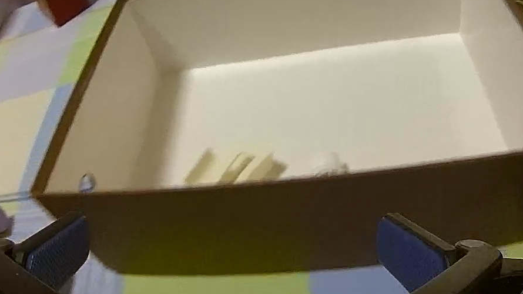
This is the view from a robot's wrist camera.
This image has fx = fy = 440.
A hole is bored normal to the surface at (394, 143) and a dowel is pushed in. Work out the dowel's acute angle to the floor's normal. 1 deg
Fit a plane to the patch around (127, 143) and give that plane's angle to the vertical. 2 deg
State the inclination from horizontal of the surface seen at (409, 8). 89 deg
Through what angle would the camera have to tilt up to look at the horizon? 50 deg
